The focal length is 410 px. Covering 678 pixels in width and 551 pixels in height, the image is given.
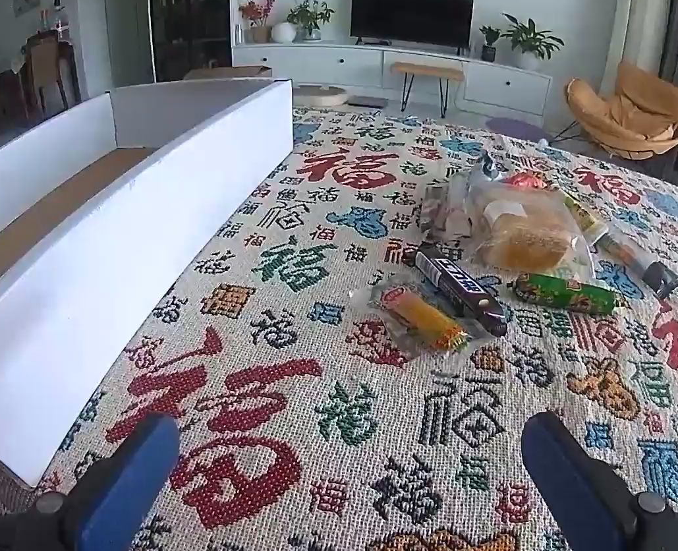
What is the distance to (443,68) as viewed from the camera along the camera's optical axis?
2.412 m

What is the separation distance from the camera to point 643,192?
1.702 feet

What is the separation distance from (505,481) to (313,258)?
0.224m

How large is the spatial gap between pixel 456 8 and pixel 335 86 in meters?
1.057

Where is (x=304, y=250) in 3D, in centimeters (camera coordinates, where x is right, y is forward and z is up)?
(-2.9, 34.5, 2.1)

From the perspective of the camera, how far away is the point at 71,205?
1.323ft

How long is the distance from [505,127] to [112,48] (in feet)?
13.076

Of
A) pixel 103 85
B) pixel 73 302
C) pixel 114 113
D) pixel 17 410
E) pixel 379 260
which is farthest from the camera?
pixel 103 85

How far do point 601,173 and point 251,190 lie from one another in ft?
1.809

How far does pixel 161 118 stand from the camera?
0.495 m

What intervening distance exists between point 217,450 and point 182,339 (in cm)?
9.1

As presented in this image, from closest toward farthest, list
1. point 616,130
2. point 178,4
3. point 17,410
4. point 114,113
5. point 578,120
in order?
point 17,410 < point 114,113 < point 616,130 < point 578,120 < point 178,4

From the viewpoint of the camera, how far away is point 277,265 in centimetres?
32.9

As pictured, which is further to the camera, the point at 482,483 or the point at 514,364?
the point at 514,364

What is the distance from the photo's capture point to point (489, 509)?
17.1 cm

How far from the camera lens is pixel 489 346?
262 millimetres

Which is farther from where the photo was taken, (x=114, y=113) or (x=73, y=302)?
(x=114, y=113)

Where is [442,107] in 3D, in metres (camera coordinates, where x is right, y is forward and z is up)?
(0.702, 2.566, 1.160)

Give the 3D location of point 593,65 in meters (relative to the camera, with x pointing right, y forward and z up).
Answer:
(1.828, 2.234, 1.559)

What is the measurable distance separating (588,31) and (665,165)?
1.113 m

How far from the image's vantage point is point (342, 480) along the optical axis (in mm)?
188

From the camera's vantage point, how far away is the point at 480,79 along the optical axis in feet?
8.035

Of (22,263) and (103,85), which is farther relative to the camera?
(103,85)
